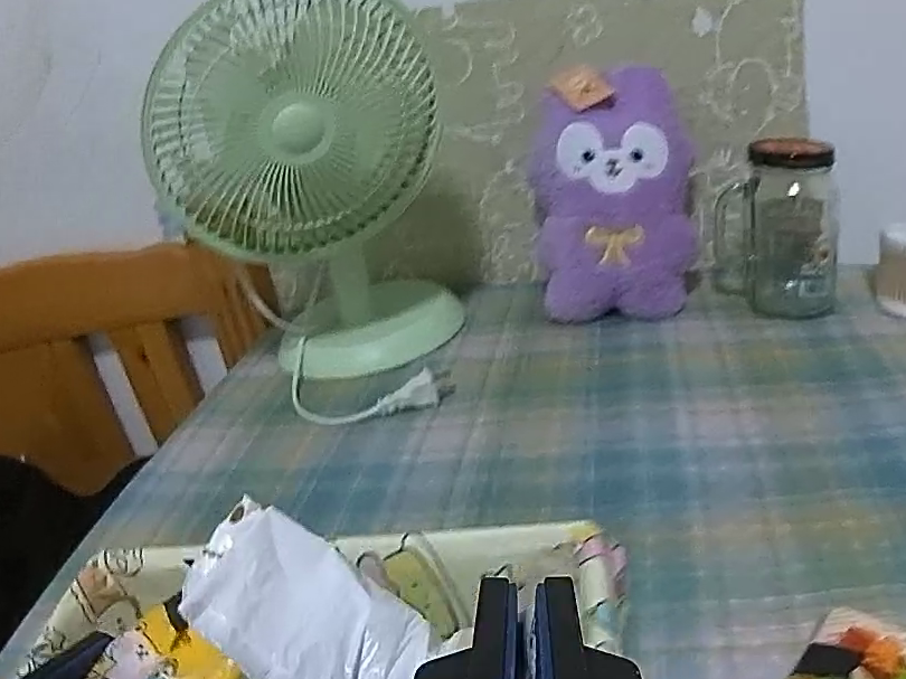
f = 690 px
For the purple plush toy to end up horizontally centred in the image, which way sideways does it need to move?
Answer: left
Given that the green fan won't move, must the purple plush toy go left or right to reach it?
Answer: left
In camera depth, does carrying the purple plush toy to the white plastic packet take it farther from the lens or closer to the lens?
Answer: closer
